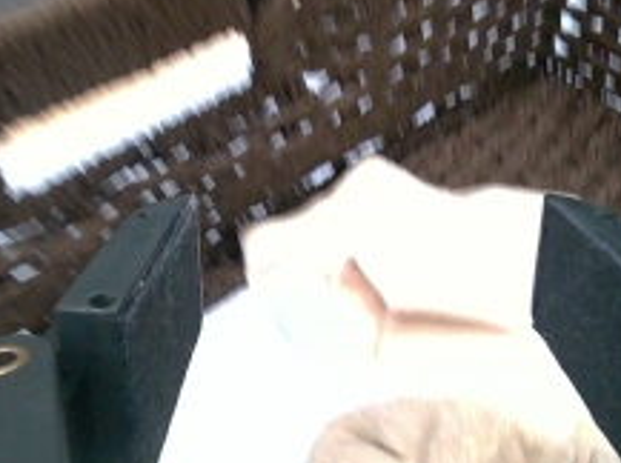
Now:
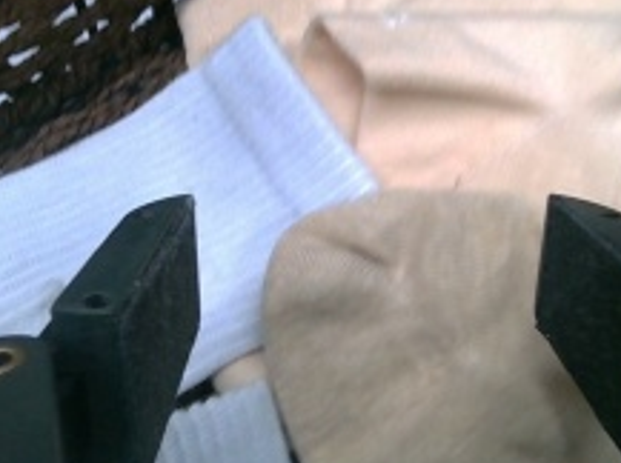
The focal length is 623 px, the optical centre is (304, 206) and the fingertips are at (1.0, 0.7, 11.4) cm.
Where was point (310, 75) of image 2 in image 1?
[343, 299]
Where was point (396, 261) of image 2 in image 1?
[409, 455]
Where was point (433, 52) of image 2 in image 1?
[442, 283]
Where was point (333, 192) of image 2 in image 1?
[360, 398]
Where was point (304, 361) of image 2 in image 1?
out of view
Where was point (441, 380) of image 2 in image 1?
out of view
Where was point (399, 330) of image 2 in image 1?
out of view
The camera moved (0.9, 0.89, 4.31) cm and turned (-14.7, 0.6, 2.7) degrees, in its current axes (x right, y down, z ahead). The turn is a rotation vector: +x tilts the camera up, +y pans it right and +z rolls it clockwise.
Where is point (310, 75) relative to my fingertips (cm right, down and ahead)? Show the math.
Same point in image 1: (343, 299)
Lens distortion: small
Corrected for the turn = (343, 299) rotated by (14.7, -0.6, -2.7) degrees = (337, 136)
Disparity in y = 136 - 75 = 61 px
Pixels from centre = 136 - 206 = -70 px
Depth = (focal length * move down - pixels from centre * move ahead) / disparity = (623 * 0.89 - (-70) * 4.31) / 61 = (554.47 - (-301.7)) / 61 = 856.17 / 61 = 14.0 cm
Right of the camera = (x - centre x) * depth / focal length = (310 - 304) * 14.0 / 623 = 0.1 cm
Down from the camera = (y - centre y) * depth / focal length = (75 - 206) * 14.0 / 623 = -2.9 cm
Offset = (right, down, depth) - fingertips = (0.1, -2.9, 14.0) - (1.0, 0.7, 11.4) = (-0.9, -3.6, 2.6) cm
Between the fingers? no
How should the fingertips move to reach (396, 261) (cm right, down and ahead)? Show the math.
Same point in image 1: (409, 455)
Lens distortion: small, but the shift is too small to rely on once the turn is undone
Depth by eye ≈ 12.2 cm
Right of the camera = (x - centre x) * depth / focal length = (396 - 304) * 12.2 / 623 = 1.8 cm
Down from the camera = (y - centre y) * depth / focal length = (261 - 206) * 12.2 / 623 = 1.1 cm
Offset = (right, down, depth) - fingertips = (1.8, 1.1, 12.2) - (1.0, 0.7, 11.4) = (0.8, 0.4, 0.8) cm
Between the fingers? maybe
